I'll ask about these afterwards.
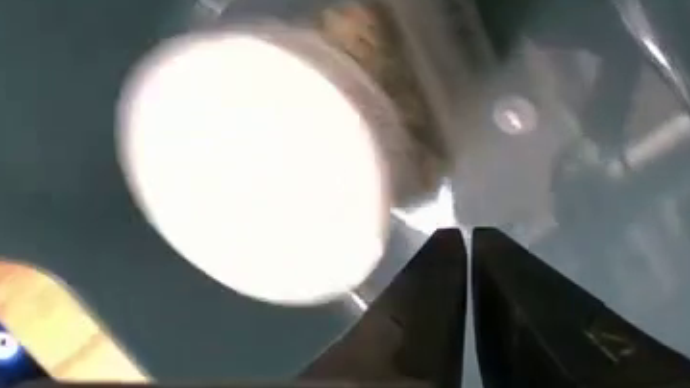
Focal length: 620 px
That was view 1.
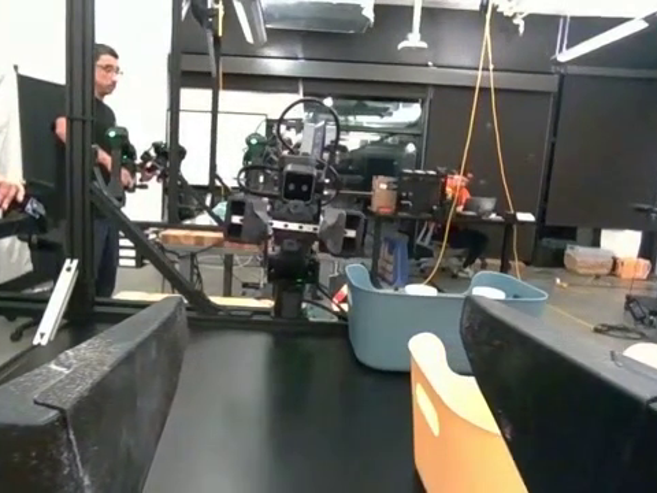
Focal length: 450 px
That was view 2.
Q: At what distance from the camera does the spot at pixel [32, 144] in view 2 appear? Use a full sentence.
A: The distance between the lens and the spot at pixel [32, 144] in view 2 is 278 cm.
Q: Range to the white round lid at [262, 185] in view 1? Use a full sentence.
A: Measured from the camera, the white round lid at [262, 185] in view 1 is 10 cm away.
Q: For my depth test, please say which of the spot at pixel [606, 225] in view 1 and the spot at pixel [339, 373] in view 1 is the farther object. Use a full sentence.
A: As for the spot at pixel [606, 225] in view 1 and the spot at pixel [339, 373] in view 1, the farther away is the spot at pixel [606, 225] in view 1.
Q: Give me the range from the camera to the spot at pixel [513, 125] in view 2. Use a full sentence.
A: The depth of the spot at pixel [513, 125] in view 2 is 436 cm.
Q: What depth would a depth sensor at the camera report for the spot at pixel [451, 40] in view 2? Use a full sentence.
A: The spot at pixel [451, 40] in view 2 appears at a camera distance of 421 cm.
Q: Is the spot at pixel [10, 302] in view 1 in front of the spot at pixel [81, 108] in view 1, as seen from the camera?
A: no
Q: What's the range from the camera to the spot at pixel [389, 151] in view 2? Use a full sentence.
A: Relative to the camera, the spot at pixel [389, 151] in view 2 sits at a depth of 435 cm.
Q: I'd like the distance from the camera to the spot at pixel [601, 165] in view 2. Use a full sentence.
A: The depth at the spot at pixel [601, 165] in view 2 is 455 cm.
